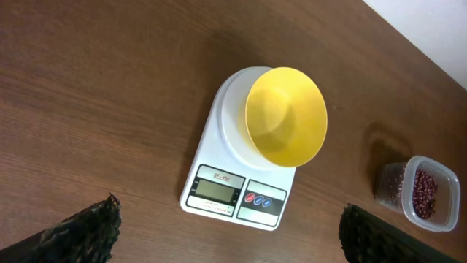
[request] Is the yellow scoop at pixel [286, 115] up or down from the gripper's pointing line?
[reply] Down.
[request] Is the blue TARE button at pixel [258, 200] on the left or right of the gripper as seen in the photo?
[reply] Right.
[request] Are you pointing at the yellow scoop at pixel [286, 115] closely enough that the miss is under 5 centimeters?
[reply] No.
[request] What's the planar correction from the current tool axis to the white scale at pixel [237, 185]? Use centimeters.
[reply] 0.5 centimeters right, then 13.3 centimeters down.
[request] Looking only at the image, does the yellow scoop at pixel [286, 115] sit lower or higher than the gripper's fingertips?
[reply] Higher.
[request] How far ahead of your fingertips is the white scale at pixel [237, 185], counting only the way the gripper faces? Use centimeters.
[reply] 18.3 centimeters.
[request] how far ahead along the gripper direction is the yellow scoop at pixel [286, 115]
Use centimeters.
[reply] 24.0 centimeters.
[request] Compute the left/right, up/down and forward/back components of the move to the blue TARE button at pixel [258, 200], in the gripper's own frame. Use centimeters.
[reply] 3.5 centimeters right, then 16.0 centimeters down, then 18.5 centimeters forward.
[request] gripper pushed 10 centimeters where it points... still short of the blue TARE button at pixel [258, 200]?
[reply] Yes.
